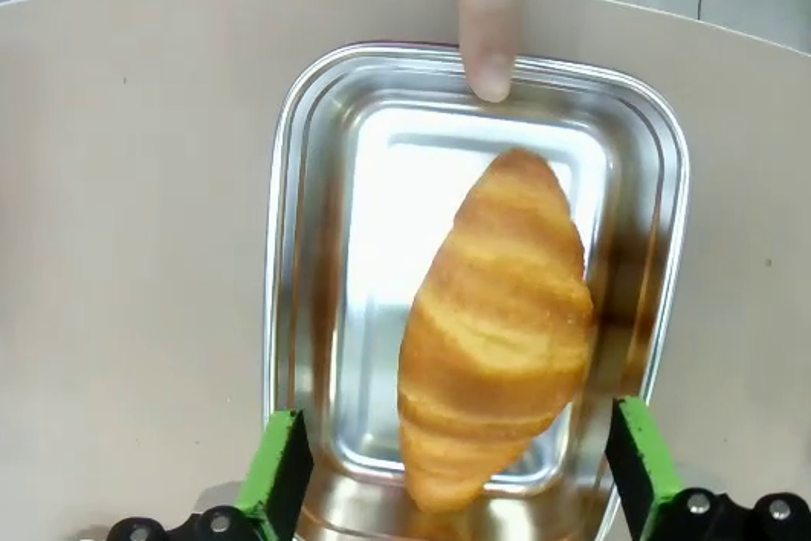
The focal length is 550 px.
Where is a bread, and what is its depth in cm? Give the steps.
Pixel: (498, 324)
Endpoints: (410, 314), (591, 360)
Apparent span = √((591 − 410)² + (360 − 314)²) = 187 px
Physical span ≈ 6.5 cm
Depth = focal length × physical span / apparent span = 550 × 6.5 / 187 = 19.1 cm
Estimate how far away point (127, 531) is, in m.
0.095
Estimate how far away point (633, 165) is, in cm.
18.8
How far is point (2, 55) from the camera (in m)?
0.209
